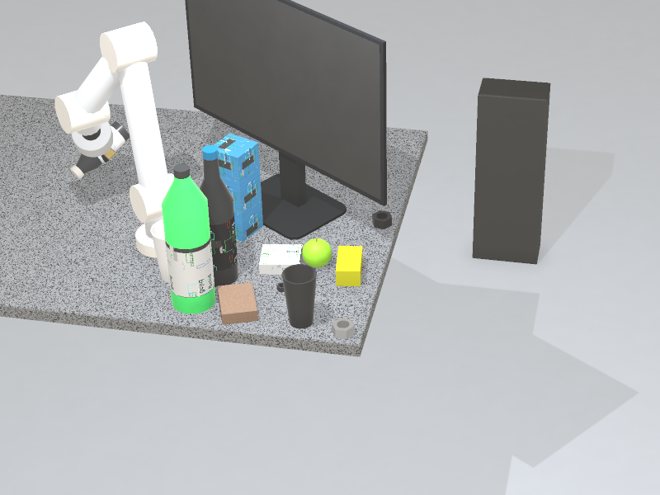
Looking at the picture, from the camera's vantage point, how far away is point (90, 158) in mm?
3387

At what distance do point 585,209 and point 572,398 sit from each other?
0.952m

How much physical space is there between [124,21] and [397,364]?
2.432 meters

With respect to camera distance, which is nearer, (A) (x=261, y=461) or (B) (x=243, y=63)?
(B) (x=243, y=63)

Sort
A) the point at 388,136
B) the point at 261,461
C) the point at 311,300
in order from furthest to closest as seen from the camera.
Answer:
the point at 261,461 → the point at 388,136 → the point at 311,300

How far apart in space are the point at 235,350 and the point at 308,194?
1128mm

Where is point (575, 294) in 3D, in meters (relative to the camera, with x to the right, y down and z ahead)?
(0.728, 0.138, 4.603)

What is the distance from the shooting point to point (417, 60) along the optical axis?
5.850 meters

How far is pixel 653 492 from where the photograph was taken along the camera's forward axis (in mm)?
3900

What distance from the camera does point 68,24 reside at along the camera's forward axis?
6.178m

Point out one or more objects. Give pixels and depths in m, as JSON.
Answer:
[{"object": "nut", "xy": [343, 328], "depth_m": 2.974}, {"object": "box", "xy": [237, 304], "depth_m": 3.039}]

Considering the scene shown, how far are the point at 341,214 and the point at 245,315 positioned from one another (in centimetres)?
41.7

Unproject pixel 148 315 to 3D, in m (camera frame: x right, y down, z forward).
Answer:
(-0.357, 0.134, 3.059)

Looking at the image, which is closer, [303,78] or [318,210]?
[303,78]

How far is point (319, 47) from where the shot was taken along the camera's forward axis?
3.050 metres

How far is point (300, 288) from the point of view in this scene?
9.663 ft

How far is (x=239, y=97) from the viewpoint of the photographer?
3.321m

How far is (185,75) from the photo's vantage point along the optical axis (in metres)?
5.798
